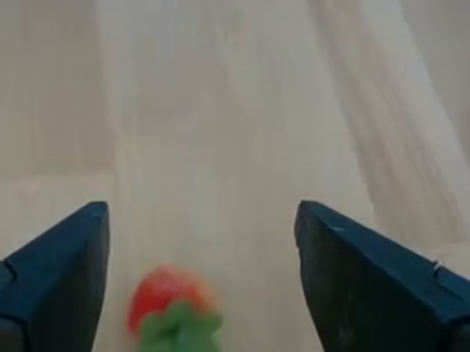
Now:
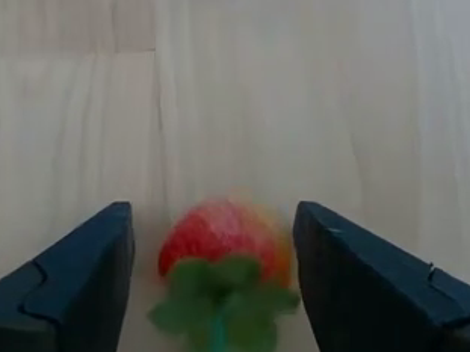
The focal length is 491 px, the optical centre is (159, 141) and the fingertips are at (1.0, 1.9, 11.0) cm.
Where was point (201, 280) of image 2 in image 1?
[154, 327]
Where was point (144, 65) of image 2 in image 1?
[108, 181]
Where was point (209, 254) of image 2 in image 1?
[157, 308]
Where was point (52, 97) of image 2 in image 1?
[43, 206]
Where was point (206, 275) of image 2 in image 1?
[157, 323]
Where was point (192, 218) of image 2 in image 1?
[145, 284]
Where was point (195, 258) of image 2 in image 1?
[148, 311]
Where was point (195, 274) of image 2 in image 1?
[149, 323]
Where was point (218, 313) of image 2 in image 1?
[175, 347]
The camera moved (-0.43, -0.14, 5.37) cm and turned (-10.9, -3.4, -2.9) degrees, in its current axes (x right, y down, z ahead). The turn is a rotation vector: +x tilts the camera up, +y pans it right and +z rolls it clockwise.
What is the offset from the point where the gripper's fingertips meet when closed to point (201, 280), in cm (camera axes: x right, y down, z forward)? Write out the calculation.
Same point in image 1: (154, 327)
Lens distortion: small
With the camera's turn undone = (154, 327) rotated by (10.9, 3.4, 2.9) degrees = (176, 227)
Disparity in y = 227 - 280 = -53 px
Pixels from centre = 227 - 141 = 86 px
Depth = (focal length * move down - pixels from centre * move ahead) / disparity = (491 * (-0.14) - 86 * 5.37) / (-53) = (-68.74 - 461.82) / (-53) = -530.56 / (-53) = 10.0 cm
Right of the camera = (x - centre x) * depth / focal length = (201 - 159) * 10.0 / 491 = 0.9 cm
Down from the camera = (y - centre y) * depth / focal length = (280 - 141) * 10.0 / 491 = 2.8 cm
Offset = (right, down, depth) - fingertips = (0.9, 2.8, 10.0) - (1.0, 1.9, 11.0) = (-0.1, 0.9, -1.0) cm
Between the fingers? yes
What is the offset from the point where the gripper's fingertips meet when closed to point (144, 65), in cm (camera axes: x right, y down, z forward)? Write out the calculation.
Same point in image 1: (108, 181)
Lens distortion: small
With the camera's turn undone = (108, 181) rotated by (10.9, 3.4, 2.9) degrees = (138, 85)
Disparity in y = 85 - 65 = 20 px
Pixels from centre = 85 - 141 = -56 px
Depth = (focal length * move down - pixels from centre * move ahead) / disparity = (491 * (-0.14) - (-56) * 5.37) / 20 = (-68.74 - (-300.72)) / 20 = 231.98 / 20 = 11.6 cm
Right of the camera = (x - centre x) * depth / focal length = (144 - 159) * 11.6 / 491 = -0.4 cm
Down from the camera = (y - centre y) * depth / focal length = (65 - 141) * 11.6 / 491 = -1.8 cm
Offset = (right, down, depth) - fingertips = (-0.4, -1.8, 11.6) - (1.0, 1.9, 11.0) = (-1.4, -3.7, 0.6) cm
Between the fingers? no
